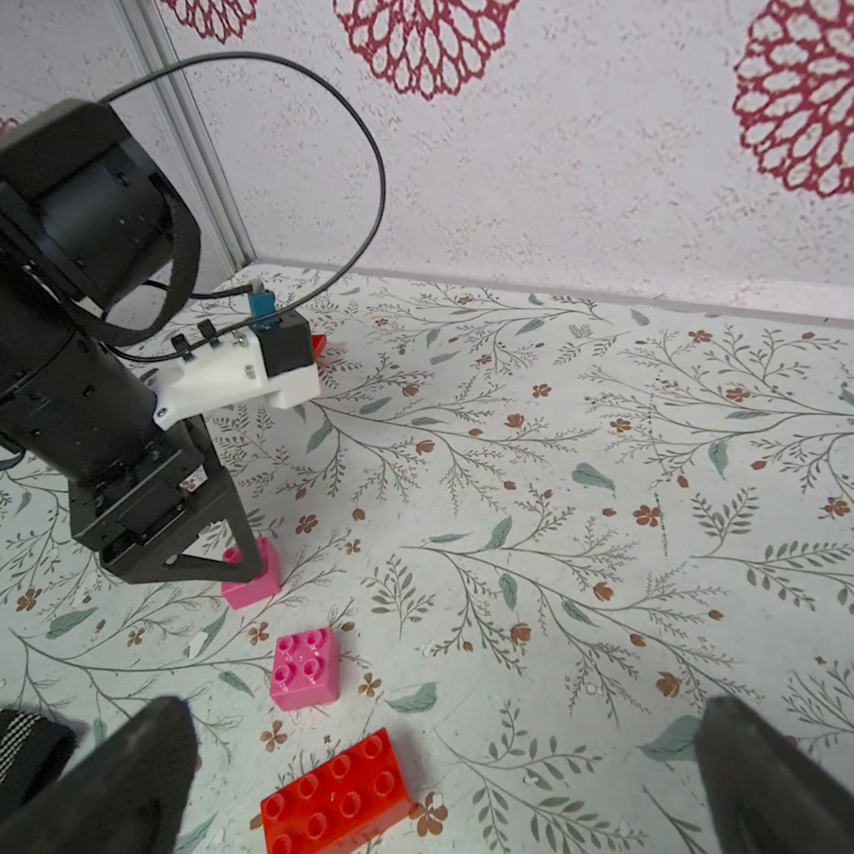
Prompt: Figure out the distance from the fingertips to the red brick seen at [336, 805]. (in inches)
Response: About 7.4 in.

